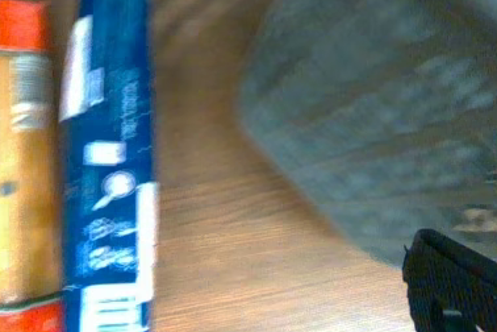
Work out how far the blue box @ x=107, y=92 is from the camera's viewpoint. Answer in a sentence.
The camera depth at the blue box @ x=107, y=92 is 29.9 cm.
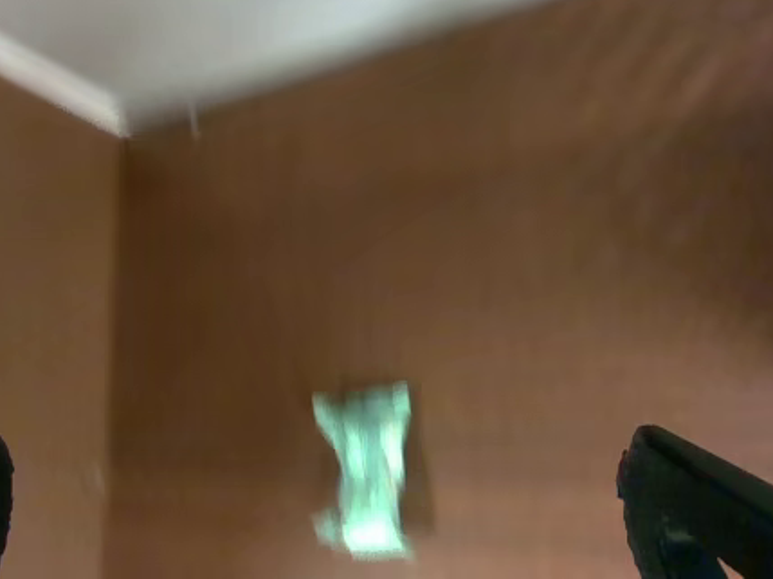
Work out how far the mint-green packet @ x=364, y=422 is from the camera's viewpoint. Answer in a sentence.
The camera depth at the mint-green packet @ x=364, y=422 is 48.7 cm.
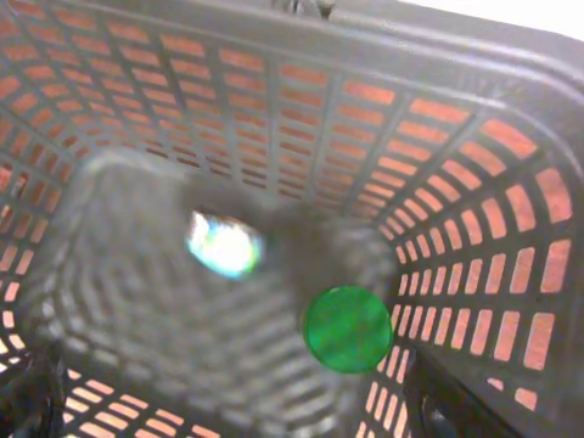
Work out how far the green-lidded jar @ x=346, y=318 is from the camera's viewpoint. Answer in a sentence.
The camera depth at the green-lidded jar @ x=346, y=318 is 31.6 cm.
